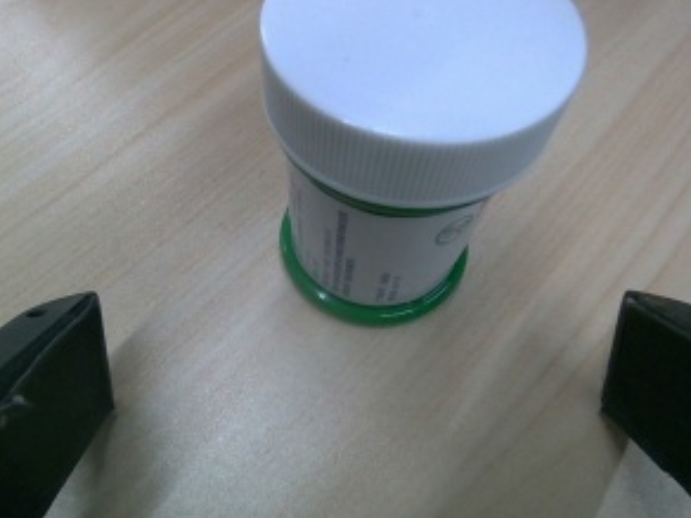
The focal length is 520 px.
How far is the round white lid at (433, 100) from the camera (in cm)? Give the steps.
Physical size ~ 3.5 cm
Endpoints: (266, 100), (566, 100)
Size in pixels = 566 - 266 = 300 px
Depth = focal length * physical size / size in pixels = 520 * 3.5 / 300 = 6.1 cm
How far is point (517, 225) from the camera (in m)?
0.114
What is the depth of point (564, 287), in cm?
10.8
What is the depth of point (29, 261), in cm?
10.9
